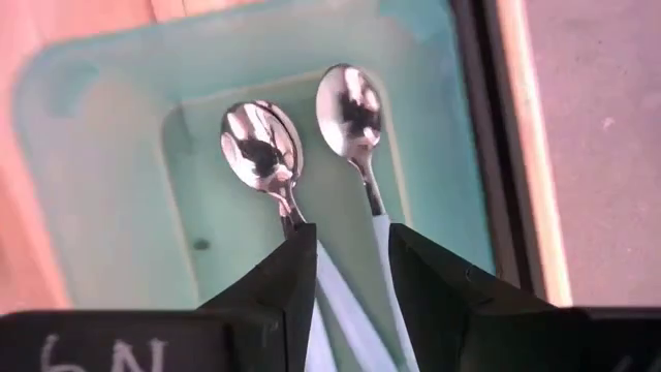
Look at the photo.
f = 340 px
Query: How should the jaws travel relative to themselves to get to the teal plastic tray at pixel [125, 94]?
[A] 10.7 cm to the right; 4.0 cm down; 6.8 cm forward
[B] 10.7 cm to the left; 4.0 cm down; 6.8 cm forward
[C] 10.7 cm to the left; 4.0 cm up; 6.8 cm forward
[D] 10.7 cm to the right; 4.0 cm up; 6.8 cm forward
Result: [C] 10.7 cm to the left; 4.0 cm up; 6.8 cm forward
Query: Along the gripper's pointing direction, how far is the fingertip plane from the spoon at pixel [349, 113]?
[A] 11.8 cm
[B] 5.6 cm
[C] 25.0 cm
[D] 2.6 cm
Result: [B] 5.6 cm
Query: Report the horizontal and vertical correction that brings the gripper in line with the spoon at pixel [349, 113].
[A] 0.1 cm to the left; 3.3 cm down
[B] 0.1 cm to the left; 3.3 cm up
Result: [B] 0.1 cm to the left; 3.3 cm up
